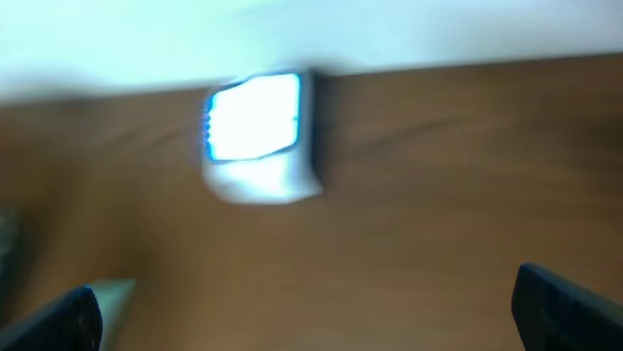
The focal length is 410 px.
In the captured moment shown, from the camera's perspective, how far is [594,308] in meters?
0.07

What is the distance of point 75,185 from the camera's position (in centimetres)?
60.8

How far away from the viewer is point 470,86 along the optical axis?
42.0 centimetres

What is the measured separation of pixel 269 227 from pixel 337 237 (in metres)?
0.08

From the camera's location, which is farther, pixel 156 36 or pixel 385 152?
pixel 156 36

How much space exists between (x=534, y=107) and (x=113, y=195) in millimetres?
527

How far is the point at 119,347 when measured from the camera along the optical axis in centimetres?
46.4

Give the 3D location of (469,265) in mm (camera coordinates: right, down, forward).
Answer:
(134, 76, 358)

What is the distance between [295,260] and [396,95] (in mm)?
207

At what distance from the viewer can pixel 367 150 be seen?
0.44m

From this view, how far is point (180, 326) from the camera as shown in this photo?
44.4 cm

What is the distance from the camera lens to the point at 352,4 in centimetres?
37.2

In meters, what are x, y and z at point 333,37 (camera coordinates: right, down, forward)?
(0.023, -0.143, 0.421)

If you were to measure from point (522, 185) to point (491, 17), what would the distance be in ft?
0.49

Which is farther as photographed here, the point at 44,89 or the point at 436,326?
the point at 44,89

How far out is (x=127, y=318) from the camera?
0.47 metres

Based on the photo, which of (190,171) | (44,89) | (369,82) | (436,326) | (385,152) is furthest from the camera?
(44,89)

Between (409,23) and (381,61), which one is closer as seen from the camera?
(409,23)

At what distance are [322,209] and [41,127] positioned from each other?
0.58 m

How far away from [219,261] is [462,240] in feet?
0.83

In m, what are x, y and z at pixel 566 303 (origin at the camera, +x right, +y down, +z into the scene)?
(0.046, 0.023, 0.077)

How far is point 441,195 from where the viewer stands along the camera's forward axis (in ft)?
1.28

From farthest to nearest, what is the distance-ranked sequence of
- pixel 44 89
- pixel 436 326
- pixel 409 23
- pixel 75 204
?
pixel 44 89 → pixel 75 204 → pixel 409 23 → pixel 436 326
